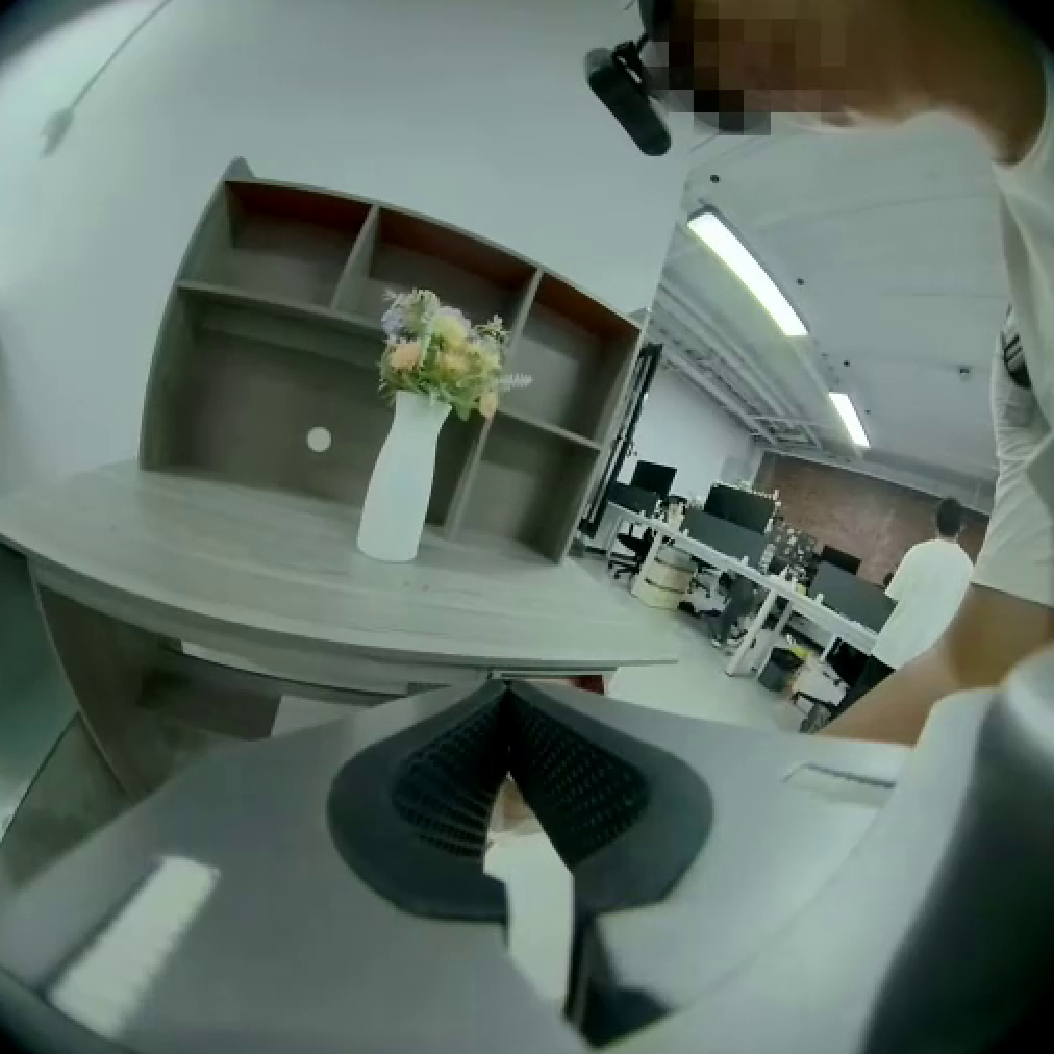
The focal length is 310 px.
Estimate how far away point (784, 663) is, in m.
1.702
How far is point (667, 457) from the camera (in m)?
3.574
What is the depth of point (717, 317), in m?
2.152
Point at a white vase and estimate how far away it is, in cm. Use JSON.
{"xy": [392, 482], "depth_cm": 40.3}
